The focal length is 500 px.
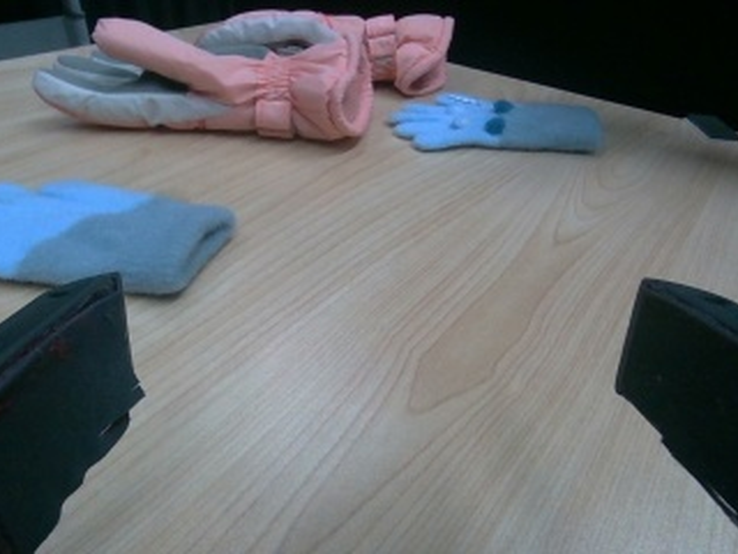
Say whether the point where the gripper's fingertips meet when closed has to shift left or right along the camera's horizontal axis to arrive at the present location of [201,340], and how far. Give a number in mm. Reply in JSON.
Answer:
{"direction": "left", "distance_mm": 60}

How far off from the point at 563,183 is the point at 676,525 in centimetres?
20.2

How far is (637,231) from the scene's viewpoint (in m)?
0.262

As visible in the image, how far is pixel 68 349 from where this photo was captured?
0.067 meters

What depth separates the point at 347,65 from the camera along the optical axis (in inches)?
11.87

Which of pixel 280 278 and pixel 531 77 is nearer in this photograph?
pixel 280 278

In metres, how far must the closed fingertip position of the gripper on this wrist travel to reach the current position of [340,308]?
0.081

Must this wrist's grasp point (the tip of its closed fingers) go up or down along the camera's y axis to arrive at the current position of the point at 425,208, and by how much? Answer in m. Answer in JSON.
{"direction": "up", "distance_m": 0.043}

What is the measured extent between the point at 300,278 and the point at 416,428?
0.082 metres

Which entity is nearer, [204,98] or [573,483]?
[573,483]

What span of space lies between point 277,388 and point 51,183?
17.1 cm

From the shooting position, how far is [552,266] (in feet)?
0.756

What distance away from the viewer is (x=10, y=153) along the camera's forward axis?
27.6 centimetres

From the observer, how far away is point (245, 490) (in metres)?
0.132

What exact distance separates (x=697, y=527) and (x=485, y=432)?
0.187ft

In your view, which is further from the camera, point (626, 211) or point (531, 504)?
point (626, 211)

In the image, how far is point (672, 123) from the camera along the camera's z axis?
0.401 m

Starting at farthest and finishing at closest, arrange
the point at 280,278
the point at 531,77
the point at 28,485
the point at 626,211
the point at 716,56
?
the point at 531,77, the point at 716,56, the point at 626,211, the point at 280,278, the point at 28,485

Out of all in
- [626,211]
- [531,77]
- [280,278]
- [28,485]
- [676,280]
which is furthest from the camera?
[531,77]

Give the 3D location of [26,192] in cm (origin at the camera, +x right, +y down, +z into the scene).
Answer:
(-16.5, -4.1, 22.7)

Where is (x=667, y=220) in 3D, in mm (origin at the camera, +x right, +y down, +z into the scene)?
(155, -29, 273)

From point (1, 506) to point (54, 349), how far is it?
2.0cm

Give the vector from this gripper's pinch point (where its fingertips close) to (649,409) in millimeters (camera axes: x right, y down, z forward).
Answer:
(48, 15, -25)

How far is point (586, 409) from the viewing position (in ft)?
0.548

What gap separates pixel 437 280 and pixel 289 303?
6.3cm

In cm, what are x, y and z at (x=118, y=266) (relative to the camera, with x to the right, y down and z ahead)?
(-9.5, -0.4, 18.3)

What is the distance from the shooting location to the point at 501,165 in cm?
31.3
